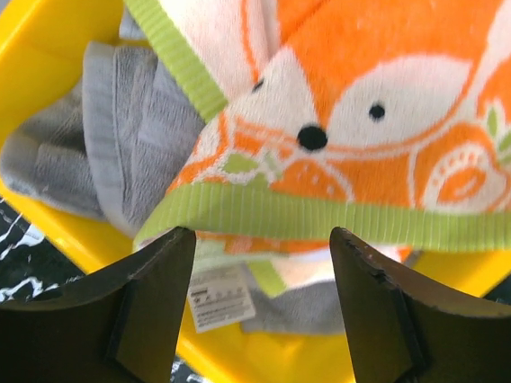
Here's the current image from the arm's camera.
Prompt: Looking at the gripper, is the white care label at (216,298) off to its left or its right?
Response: left

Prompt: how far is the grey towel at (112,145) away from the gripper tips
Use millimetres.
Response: 90

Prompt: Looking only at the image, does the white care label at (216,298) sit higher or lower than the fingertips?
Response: lower

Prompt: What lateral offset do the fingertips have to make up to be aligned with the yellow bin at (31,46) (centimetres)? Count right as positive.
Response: -11

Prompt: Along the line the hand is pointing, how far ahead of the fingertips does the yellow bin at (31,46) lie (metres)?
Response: 0.07

